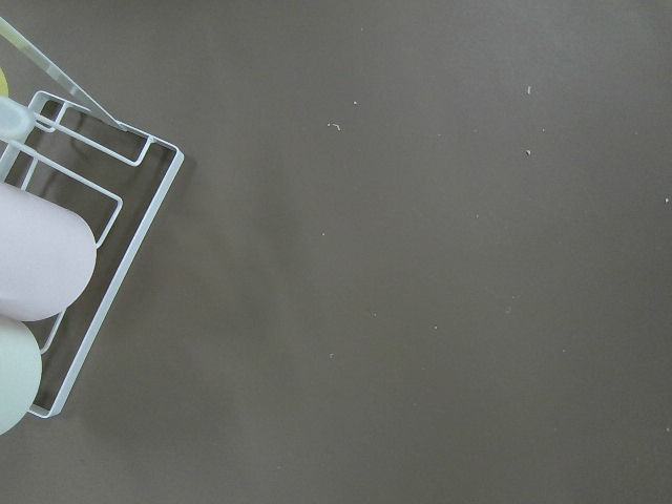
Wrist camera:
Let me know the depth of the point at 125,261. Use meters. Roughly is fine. Its depth is about 0.38 m.
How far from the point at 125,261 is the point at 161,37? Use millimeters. About 198 mm, straight-line.
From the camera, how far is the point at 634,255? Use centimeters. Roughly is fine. Roughly 39 cm.
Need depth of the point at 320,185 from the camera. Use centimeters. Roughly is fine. Somewhere near 40 cm.
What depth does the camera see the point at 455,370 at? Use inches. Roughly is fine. Depth: 15 in.
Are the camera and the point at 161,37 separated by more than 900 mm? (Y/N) N
